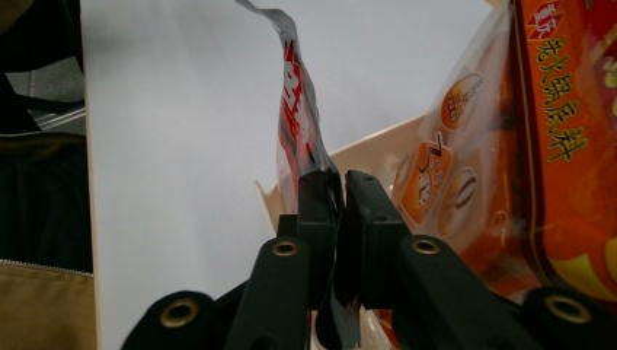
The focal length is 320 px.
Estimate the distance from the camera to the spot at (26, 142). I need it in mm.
about 419 mm

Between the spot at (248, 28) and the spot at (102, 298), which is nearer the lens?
the spot at (102, 298)

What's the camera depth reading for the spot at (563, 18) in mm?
about 120 mm

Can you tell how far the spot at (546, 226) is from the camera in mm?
about 92 mm

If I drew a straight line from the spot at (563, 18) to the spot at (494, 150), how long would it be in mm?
about 55 mm

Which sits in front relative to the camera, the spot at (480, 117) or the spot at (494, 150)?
the spot at (494, 150)

